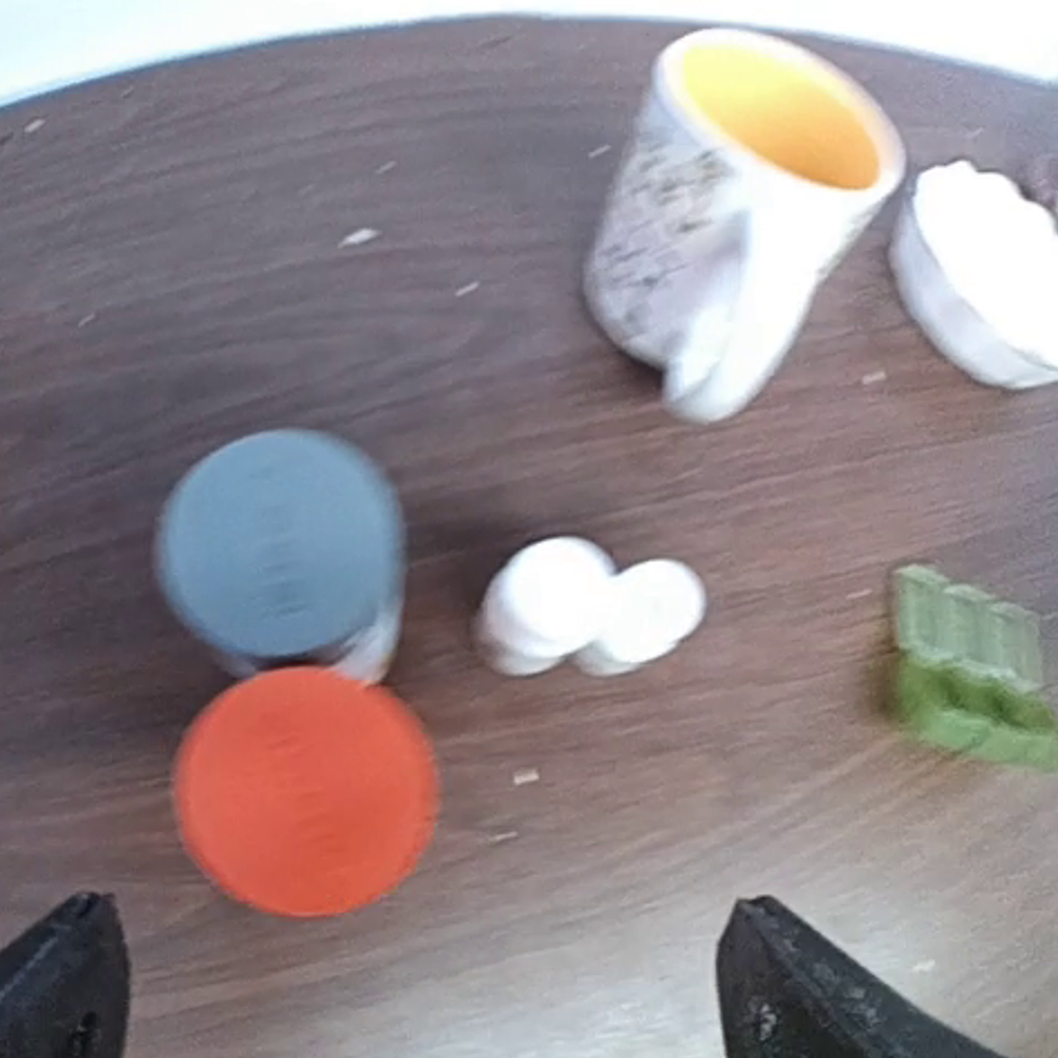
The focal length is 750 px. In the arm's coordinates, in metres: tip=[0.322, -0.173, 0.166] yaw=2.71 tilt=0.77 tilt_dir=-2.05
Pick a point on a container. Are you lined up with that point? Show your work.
Container: pixel (280, 531)
Going straight down, the gripper lands at: (402, 871)
Error right in the picture ≈ -0.029 m
Error up in the picture ≈ 0.078 m
Picture right, in the arm's axes = (cos(yaw), sin(yaw)) = (cos(2.71), sin(2.71)) = (-0.908, 0.418)
Picture up, in the arm's axes = (-sin(yaw), cos(yaw)) = (-0.418, -0.908)
Move = error right × picture right + error up × picture up = -0.029 × (-0.908, 0.418) + 0.078 × (-0.418, -0.908) = (-0.006, -0.083) m
Goal = tip + move = (0.322, -0.173) + (-0.006, -0.083) = (0.316, -0.256) m
Length of the move = √((-0.006)² + (-0.083)²) = 0.083 m
Lined up (within 0.02 m)? 0.083 ≥ 0.02, so no
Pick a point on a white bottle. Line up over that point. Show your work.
White bottle: pixel (658, 593)
Going straight down, the gripper lands at: (402, 871)
Error right in the picture ≈ 0.075 m
Error up in the picture ≈ 0.083 m
Picture right, in the arm's axes = (cos(yaw), sin(yaw)) = (cos(2.71), sin(2.71)) = (-0.908, 0.418)
Picture up, in the arm's axes = (-sin(yaw), cos(yaw)) = (-0.418, -0.908)
Move = error right × picture right + error up × picture up = 0.075 × (-0.908, 0.418) + 0.083 × (-0.418, -0.908) = (-0.103, -0.044) m
Goal = tip + move = (0.322, -0.173) + (-0.103, -0.044) = (0.219, -0.217) m
Length of the move = √((-0.103)² + (-0.044)²) = 0.112 m
Lined up to begin with (within 0.02 m)? 0.112 ≥ 0.02, so no
